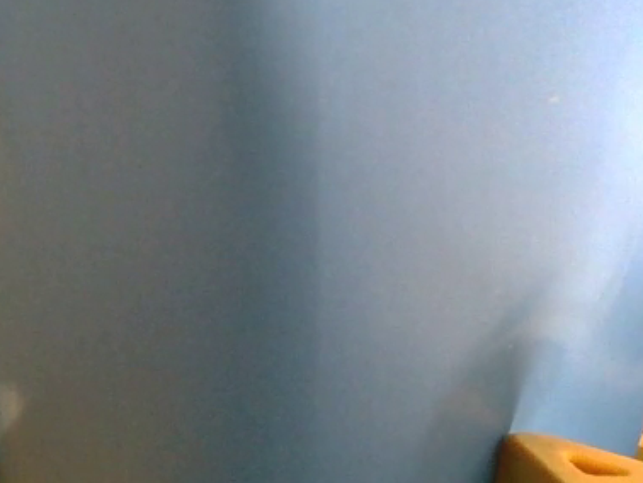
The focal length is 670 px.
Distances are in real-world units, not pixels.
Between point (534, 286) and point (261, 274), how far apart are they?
0.164 ft

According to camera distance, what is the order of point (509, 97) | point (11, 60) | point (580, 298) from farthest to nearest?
1. point (580, 298)
2. point (509, 97)
3. point (11, 60)

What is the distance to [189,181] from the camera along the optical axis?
0.259 ft

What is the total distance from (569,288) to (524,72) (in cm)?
4.0

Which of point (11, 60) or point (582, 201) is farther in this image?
point (582, 201)

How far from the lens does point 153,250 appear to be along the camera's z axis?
81 millimetres

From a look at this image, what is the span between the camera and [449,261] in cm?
9.4

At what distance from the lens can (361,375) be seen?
0.089 m

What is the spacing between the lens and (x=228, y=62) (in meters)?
0.075

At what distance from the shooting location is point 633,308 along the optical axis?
13.8cm

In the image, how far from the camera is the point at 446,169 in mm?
91

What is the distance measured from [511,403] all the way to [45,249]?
0.075 m

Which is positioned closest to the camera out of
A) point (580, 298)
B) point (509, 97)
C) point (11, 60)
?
point (11, 60)

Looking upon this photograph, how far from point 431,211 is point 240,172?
1.07 inches

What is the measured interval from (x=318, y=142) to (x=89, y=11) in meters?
0.031

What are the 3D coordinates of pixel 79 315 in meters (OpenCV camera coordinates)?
(-0.032, 0.010, 0.085)

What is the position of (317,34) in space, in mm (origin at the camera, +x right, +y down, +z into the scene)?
(-1, -24, 77)

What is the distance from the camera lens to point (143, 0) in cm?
7.3

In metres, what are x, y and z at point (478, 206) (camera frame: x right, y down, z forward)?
(0.022, -0.005, 0.097)

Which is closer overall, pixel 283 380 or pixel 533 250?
pixel 283 380

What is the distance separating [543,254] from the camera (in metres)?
0.110

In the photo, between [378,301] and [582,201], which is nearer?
[378,301]
